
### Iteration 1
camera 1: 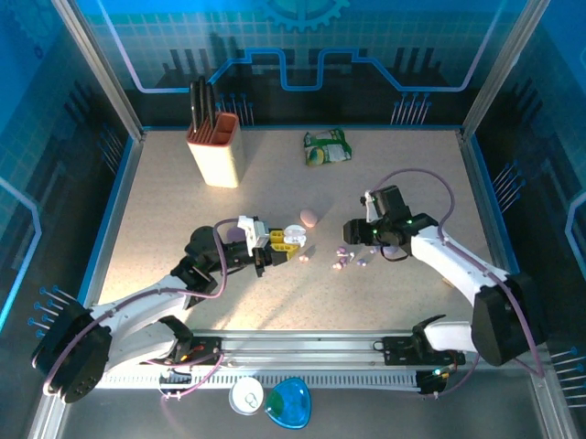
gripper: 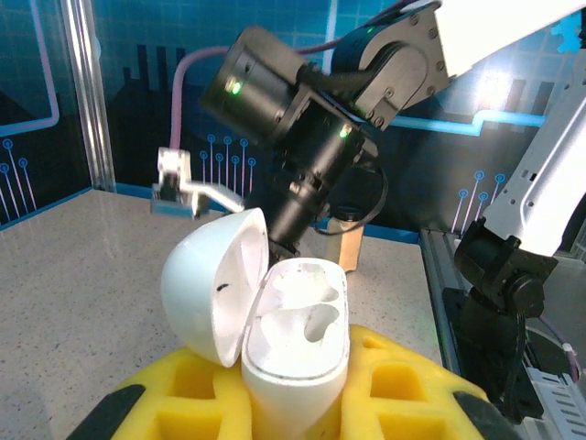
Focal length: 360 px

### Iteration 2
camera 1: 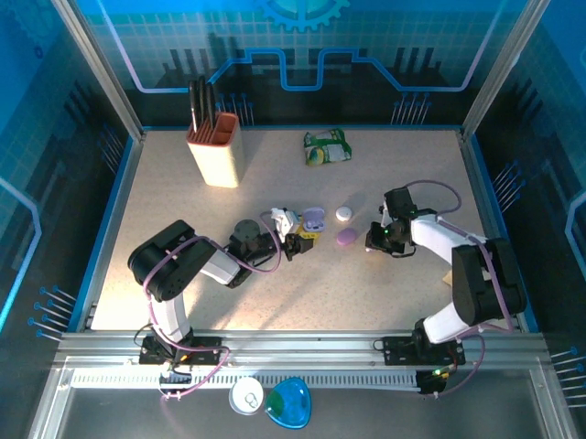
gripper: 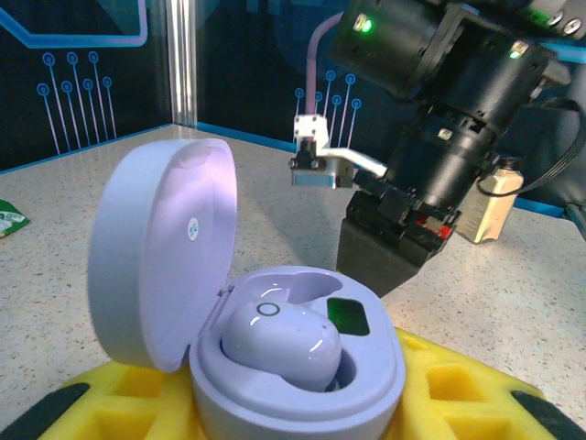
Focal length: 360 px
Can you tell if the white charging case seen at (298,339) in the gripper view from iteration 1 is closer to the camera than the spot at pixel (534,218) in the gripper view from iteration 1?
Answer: Yes.
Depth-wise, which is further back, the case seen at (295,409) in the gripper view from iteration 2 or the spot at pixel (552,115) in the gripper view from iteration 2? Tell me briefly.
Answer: The spot at pixel (552,115) in the gripper view from iteration 2 is farther.
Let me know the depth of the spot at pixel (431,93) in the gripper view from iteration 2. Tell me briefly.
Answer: Around 22.7 centimeters.
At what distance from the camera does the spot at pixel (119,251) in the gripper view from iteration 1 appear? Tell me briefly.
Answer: That's 56.6 centimeters.
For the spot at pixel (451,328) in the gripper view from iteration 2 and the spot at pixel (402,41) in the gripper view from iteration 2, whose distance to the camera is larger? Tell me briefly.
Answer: I think the spot at pixel (451,328) in the gripper view from iteration 2.
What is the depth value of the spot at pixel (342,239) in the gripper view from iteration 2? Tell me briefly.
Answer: Its depth is about 24.3 centimeters.
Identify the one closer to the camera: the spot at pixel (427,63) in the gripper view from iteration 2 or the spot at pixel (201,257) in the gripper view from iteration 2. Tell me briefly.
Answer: The spot at pixel (201,257) in the gripper view from iteration 2, I think.
